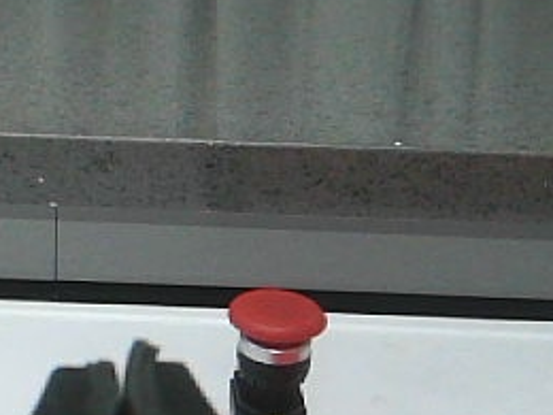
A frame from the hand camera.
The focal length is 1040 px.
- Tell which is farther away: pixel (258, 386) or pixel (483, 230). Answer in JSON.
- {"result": "pixel (483, 230)"}
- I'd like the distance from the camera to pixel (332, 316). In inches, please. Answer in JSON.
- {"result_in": 23.1}
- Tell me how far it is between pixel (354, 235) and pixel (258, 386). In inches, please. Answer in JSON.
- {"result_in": 6.9}
